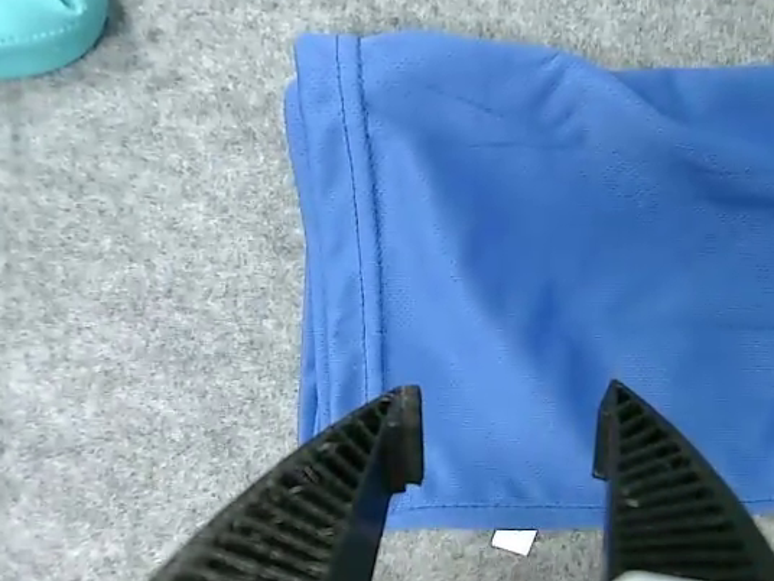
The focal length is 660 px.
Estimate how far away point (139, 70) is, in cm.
19.6
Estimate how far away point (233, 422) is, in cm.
21.2
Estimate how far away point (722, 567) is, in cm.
8.1
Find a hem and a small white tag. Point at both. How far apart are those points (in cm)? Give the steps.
Hem: pixel (348, 218), depth ≈ 20.5 cm
Small white tag: pixel (514, 542), depth ≈ 22.5 cm
Difference in the image plane ≈ 12.1 cm
Depth difference = 22.5 − 20.5 = 2.0 cm
Straight-line distance = √(difference in the image plane² + depth difference²) = √(12.1² + 2.0²) = 12.3 cm
